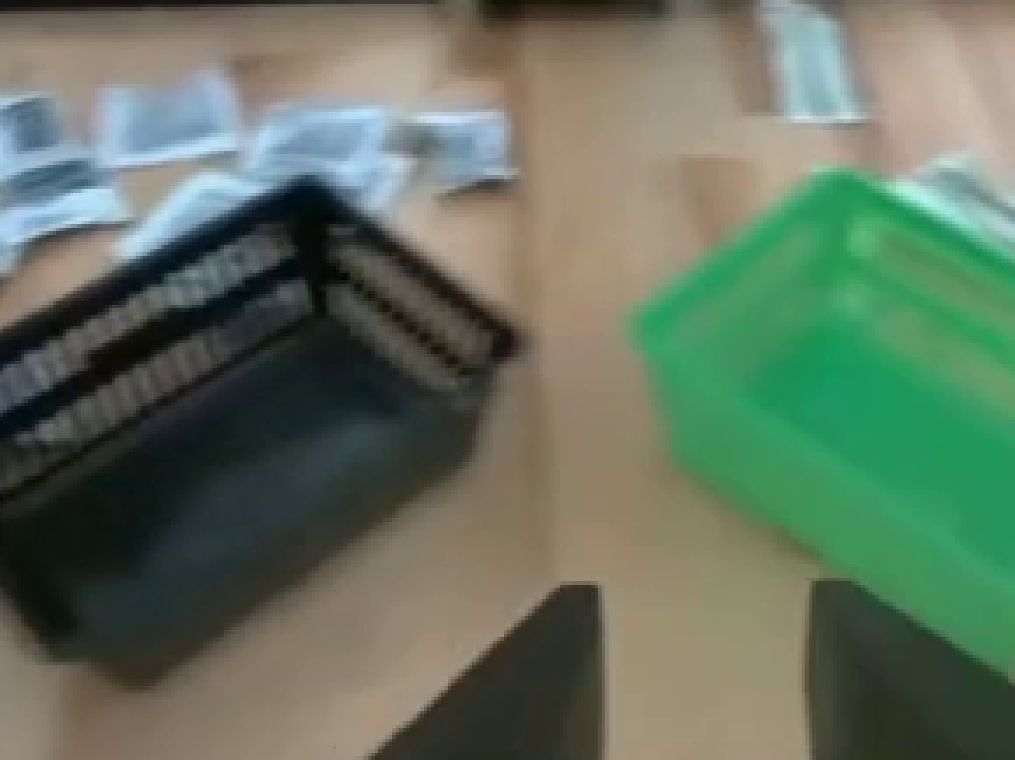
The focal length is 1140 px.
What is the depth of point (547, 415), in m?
0.386
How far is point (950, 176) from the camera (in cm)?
47.4
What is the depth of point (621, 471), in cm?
37.1
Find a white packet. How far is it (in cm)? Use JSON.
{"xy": [162, 124], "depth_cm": 48.1}
